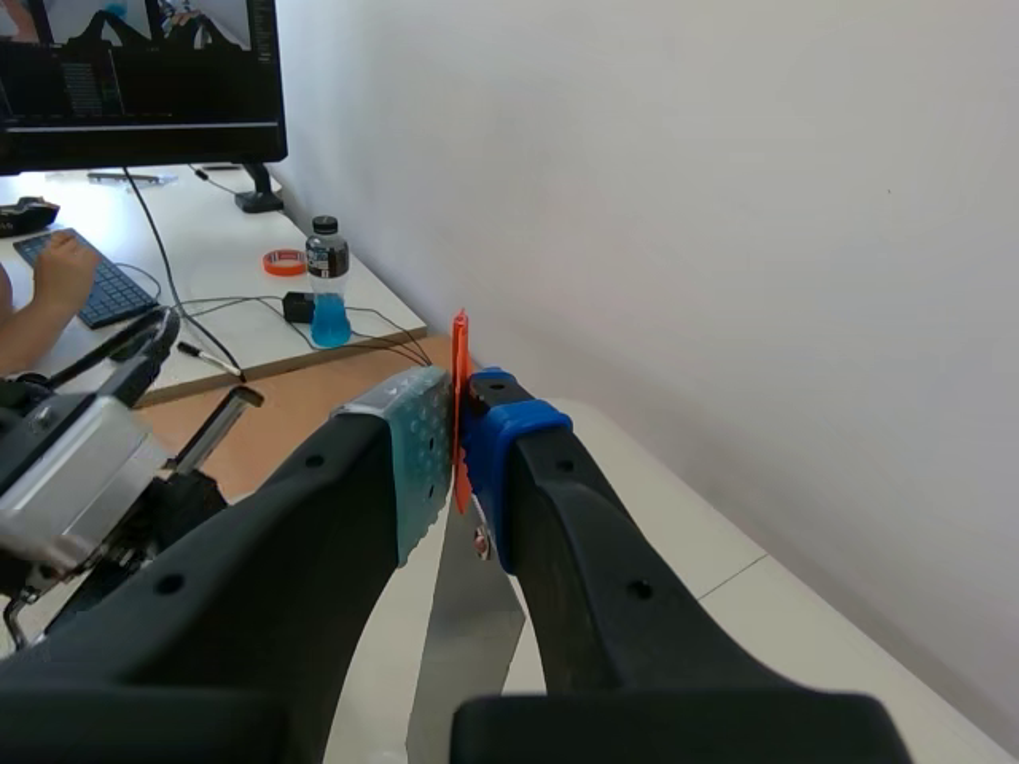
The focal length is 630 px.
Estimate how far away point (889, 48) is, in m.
0.490
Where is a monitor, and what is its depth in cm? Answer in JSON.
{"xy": [124, 83], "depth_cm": 115.6}
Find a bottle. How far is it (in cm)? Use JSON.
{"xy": [327, 253], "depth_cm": 99.9}
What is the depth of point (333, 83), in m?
1.303
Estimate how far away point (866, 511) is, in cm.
60.4
